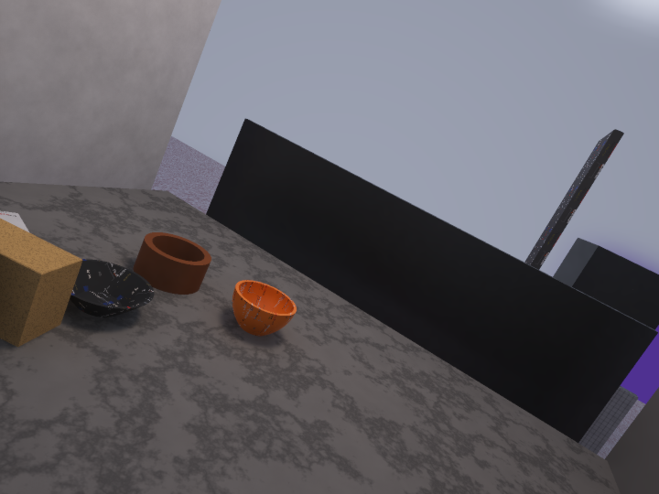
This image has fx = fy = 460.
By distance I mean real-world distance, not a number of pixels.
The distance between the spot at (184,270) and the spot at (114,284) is 92 mm.
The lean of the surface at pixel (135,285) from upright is 42 deg.
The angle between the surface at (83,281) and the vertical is 44 deg.
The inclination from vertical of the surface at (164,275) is 0 deg.
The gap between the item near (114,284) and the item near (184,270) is 44 mm.
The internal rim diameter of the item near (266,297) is 83 mm.
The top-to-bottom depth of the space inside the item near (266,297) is 48 mm.
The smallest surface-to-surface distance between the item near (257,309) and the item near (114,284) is 105 mm.
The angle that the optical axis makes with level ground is 14 deg.
